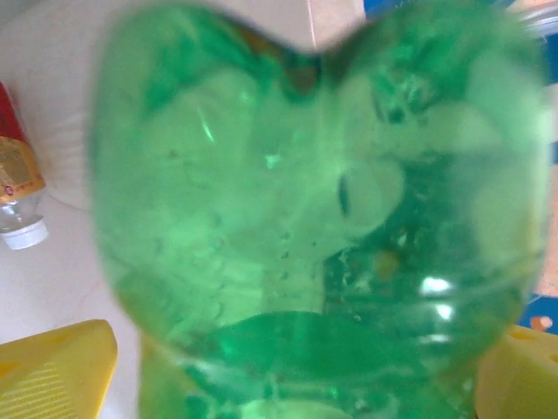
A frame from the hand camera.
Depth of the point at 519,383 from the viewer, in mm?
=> Its depth is about 71 millimetres.
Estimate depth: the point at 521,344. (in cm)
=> 7.3 centimetres or so.
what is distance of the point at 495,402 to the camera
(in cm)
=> Roughly 7.8 centimetres.
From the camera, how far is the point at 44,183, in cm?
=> The depth is 28.3 centimetres.
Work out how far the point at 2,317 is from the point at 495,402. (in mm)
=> Roughly 362 millimetres.
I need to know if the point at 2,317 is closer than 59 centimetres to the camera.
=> yes
